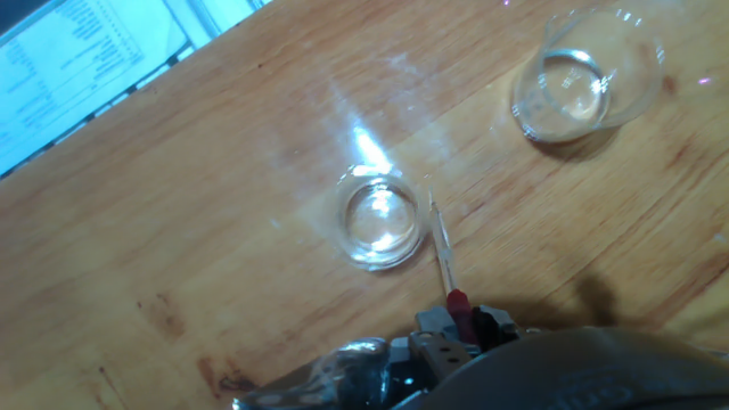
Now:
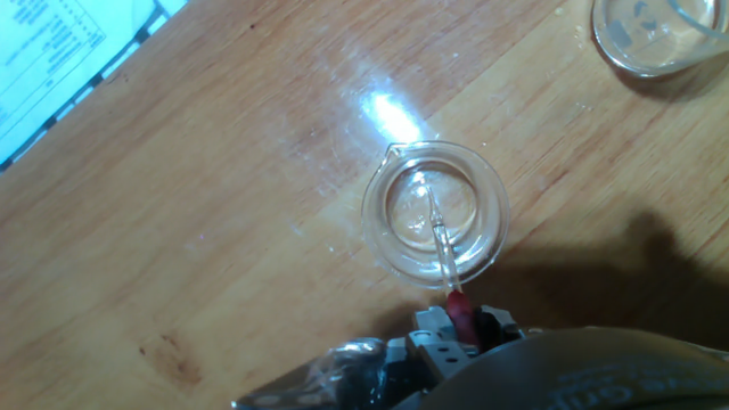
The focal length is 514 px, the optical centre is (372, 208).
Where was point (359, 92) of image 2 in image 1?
[336, 125]
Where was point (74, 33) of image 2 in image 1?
[119, 51]
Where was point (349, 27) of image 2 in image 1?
[334, 75]
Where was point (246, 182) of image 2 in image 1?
[240, 182]
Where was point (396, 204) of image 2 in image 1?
[355, 212]
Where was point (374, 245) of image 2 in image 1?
[333, 242]
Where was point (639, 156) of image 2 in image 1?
[537, 199]
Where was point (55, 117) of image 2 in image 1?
[94, 114]
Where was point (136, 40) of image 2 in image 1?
[167, 63]
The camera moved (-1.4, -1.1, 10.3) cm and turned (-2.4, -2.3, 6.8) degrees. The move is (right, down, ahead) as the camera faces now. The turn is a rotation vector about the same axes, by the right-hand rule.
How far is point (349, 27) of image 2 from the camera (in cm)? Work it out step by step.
Same point in image 1: (334, 75)
Lens distortion: small
Without the rotation = (334, 75) rotated by (2.4, 2.3, -6.8) degrees = (337, 57)
Disparity in y = 57 - 27 = 30 px
Pixels from centre = 57 - 208 = -151 px
Depth = (focal length * move down - pixels from centre * move ahead) / disparity = (514 * (-1.1) - (-151) * 10.3) / 30 = (-565.4 - (-1555.3)) / 30 = 989.9 / 30 = 33.0 cm
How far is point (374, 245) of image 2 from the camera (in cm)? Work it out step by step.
Same point in image 1: (333, 242)
Lens distortion: small
Without the rotation = (333, 242) rotated by (2.4, 2.3, -6.8) degrees = (357, 224)
Disparity in y = 224 - 245 = -21 px
Pixels from centre = 224 - 208 = 16 px
Depth = (focal length * move down - pixels from centre * move ahead) / disparity = (514 * (-1.1) - 16 * 10.3) / (-21) = (-565.4 - 164.8) / (-21) = -730.2 / (-21) = 34.8 cm
